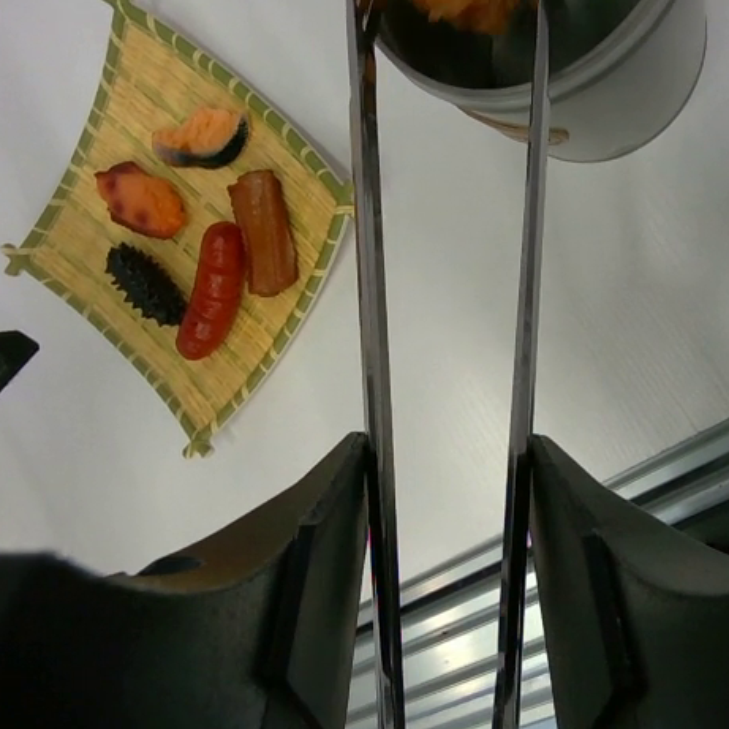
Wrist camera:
The distance between the lens and the red sausage @ (217,293) is 38.6 cm.
With respect to the gripper tips, the lateral displacement of the food @ (143,201) is 19.9 cm to the left.
The approach depth from the fingertips to the food @ (143,201) is about 25.7 cm.
To bring the tool in line with the red sausage @ (217,293), nudge it left.
